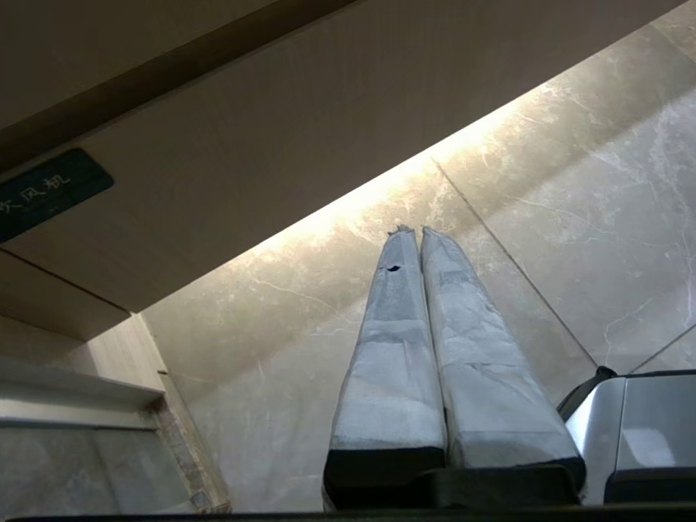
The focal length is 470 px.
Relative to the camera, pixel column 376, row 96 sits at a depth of 47 cm.
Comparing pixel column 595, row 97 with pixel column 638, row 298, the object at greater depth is pixel column 595, row 97.
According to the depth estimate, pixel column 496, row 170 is 84 cm from the camera.
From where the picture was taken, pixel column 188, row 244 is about 51 cm away.
